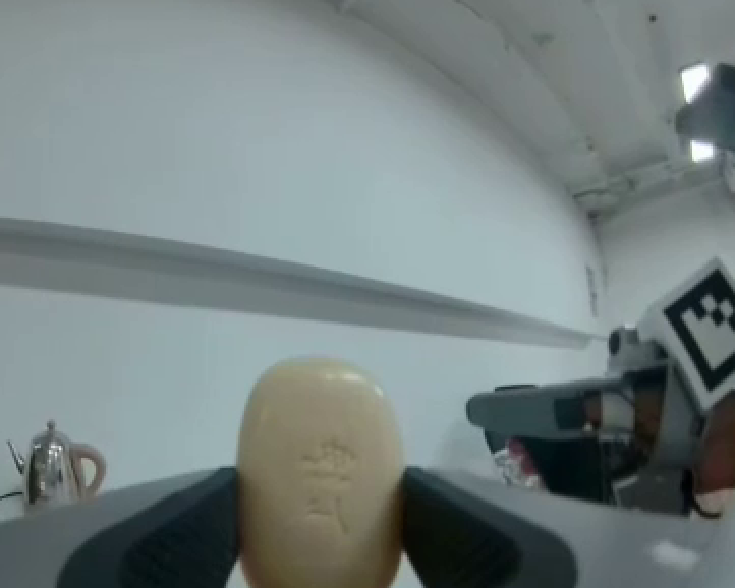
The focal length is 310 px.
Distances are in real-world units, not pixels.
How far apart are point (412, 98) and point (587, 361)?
3.109m

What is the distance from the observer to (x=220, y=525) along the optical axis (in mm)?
64

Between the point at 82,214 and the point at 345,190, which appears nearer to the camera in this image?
the point at 82,214

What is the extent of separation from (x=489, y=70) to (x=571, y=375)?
254.7 centimetres

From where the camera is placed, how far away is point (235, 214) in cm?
78.0

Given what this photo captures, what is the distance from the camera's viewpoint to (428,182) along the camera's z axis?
4.552ft

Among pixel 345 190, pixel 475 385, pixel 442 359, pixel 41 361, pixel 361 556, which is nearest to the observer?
pixel 361 556

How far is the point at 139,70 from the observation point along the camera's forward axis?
662 mm

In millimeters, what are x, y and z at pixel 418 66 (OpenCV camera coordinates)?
(338, -1345, 1640)

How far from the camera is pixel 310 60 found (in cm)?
110.2

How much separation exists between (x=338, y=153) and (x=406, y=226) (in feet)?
1.232

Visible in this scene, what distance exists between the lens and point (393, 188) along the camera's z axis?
1220 mm

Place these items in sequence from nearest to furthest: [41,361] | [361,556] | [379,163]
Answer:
[361,556] → [41,361] → [379,163]

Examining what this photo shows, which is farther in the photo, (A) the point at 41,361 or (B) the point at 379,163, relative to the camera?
(B) the point at 379,163

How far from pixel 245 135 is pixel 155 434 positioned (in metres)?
0.928

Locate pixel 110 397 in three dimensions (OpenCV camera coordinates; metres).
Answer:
(-0.670, 0.267, 0.607)

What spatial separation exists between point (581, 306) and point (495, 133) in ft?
5.582

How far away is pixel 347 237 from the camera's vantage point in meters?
1.013

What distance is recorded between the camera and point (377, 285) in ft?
3.709

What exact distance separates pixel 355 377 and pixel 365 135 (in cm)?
128.2

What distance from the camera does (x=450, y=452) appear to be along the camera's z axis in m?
1.395

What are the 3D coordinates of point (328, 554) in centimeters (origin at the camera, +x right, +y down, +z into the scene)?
(-0.8, 7.4, 6.9)
